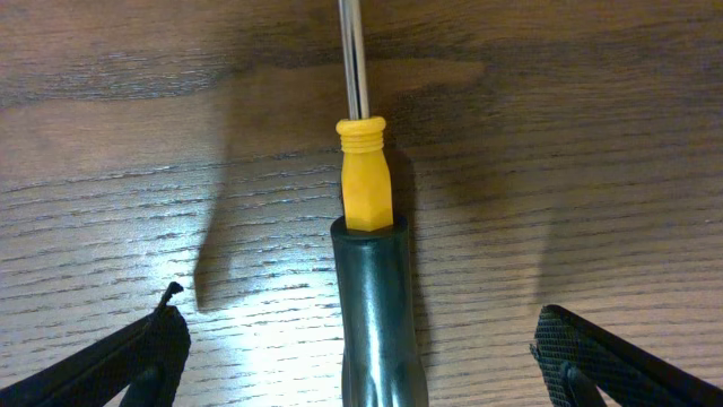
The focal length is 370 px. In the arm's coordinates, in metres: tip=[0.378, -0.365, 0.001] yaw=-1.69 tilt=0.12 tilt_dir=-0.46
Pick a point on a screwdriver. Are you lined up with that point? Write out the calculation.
Screwdriver: at (382, 371)
Going straight down, the gripper lands at: (357, 336)
Error right in the image ~ 0.005 m
Error up in the image ~ -0.003 m
Image right, in the arm's axes = (cos(yaw), sin(yaw)) = (cos(-1.69), sin(-1.69)) = (-0.119, -0.993)
Image up, in the arm's axes = (-sin(yaw), cos(yaw)) = (0.993, -0.119)
Move = error right * image right + error up * image up = 0.005 * (-0.119, -0.993) + (-0.003) * (0.993, -0.119) = (-0.004, -0.005) m
Target = tip + move = (0.378, -0.365) + (-0.004, -0.005) = (0.374, -0.370) m
Length of the move = sqrt((-0.004)**2 + (-0.005)**2) = 0.006 m
Lined up (within 0.02 m)? 0.006 < 0.02, so yes
